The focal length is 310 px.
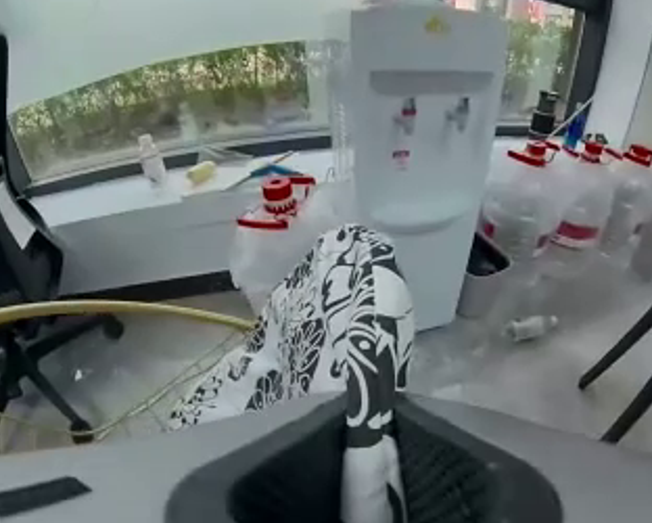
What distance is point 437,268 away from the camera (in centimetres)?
76.4

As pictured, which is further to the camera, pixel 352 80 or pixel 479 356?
pixel 479 356

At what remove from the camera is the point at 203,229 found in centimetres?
101.7

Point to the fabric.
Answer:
(362,390)

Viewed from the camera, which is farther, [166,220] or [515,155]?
[166,220]

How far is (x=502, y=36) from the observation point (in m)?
0.423

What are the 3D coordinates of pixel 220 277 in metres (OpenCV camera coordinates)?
(-0.387, 0.059, 1.161)

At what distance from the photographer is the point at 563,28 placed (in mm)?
982

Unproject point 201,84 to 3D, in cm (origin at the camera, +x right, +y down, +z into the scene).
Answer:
(-47.4, -63.3, 104.9)

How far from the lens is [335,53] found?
540 millimetres

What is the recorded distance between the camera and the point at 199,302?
117.4cm

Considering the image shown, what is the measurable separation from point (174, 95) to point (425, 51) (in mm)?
995

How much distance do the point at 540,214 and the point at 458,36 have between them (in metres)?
0.657

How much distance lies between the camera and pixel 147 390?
0.918 meters

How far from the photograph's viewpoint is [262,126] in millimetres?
1185

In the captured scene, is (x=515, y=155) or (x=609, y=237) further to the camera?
(x=609, y=237)

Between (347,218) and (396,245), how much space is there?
12.4 centimetres

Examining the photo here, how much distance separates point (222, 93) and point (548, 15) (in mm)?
1442
